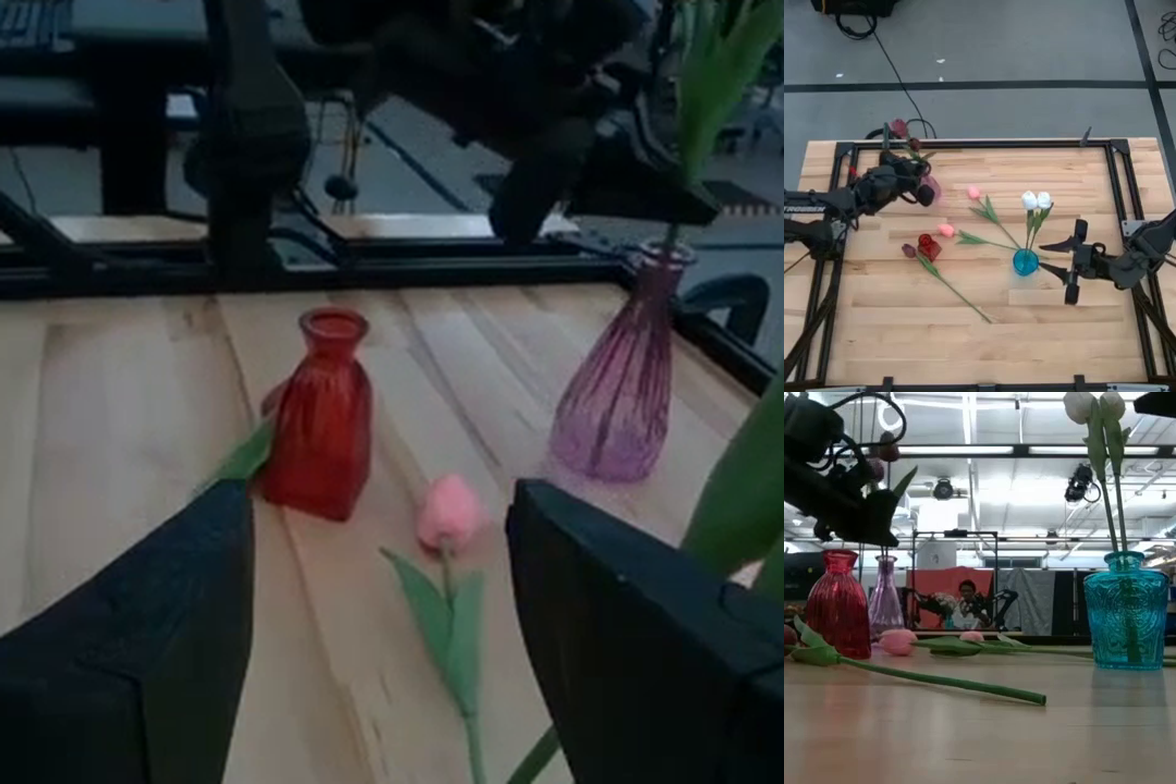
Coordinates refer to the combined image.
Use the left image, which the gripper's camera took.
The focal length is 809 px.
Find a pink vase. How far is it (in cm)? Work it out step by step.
Position in the image: (618, 390)
Opposite edges: (595, 483), (654, 248)
Size in the image = sqrt((654 - 595)^2 + (483 - 248)^2) = 242 px
Real size ≈ 14.7 cm
Depth = focal length * real size / size in the image = 809 * 14.7 / 242 = 49.1 cm
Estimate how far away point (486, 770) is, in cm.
32.9
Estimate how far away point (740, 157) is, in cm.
429.0
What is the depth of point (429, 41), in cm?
43.4
